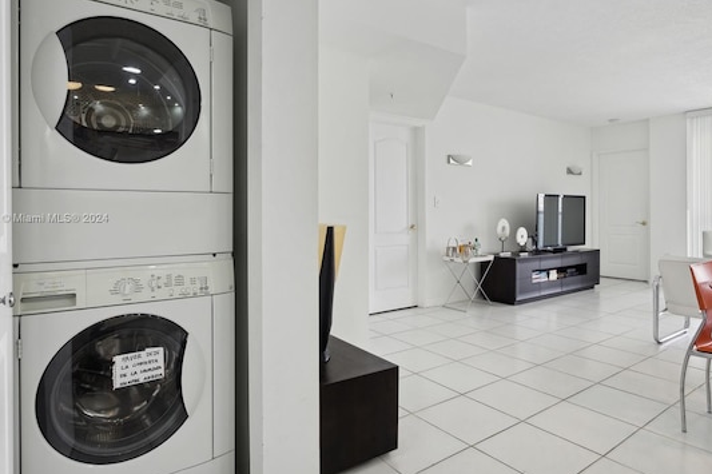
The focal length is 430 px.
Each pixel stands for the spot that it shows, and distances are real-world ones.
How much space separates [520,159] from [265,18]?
5.60 m

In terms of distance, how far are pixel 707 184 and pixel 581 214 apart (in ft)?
5.60

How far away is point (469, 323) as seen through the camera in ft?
14.9

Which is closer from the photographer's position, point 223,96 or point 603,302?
point 223,96

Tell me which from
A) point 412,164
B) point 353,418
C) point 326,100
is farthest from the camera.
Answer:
point 412,164

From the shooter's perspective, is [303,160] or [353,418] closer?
[303,160]

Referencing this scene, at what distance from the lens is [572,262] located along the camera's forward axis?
6034mm

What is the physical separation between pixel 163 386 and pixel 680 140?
24.8 feet

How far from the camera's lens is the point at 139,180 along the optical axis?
1.49 metres

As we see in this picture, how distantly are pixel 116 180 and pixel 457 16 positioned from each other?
104 inches

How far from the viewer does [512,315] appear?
4.86 m

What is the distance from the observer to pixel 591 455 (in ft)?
6.81

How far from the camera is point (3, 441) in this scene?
1.20 metres

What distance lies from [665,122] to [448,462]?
6766 mm

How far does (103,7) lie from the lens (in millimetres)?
1419

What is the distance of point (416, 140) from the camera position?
5.22m

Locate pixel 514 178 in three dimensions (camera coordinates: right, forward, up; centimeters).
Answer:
(232, 625, 86)

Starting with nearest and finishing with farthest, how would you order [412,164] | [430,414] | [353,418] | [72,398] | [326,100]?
[72,398], [353,418], [430,414], [326,100], [412,164]

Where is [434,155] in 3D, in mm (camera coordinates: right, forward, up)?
(974, 5294, 1011)

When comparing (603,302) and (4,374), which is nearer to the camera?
(4,374)

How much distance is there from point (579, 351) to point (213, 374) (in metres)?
3.11

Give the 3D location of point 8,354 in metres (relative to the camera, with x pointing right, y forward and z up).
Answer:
(-0.99, 1.27, -0.33)

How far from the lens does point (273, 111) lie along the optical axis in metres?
1.51
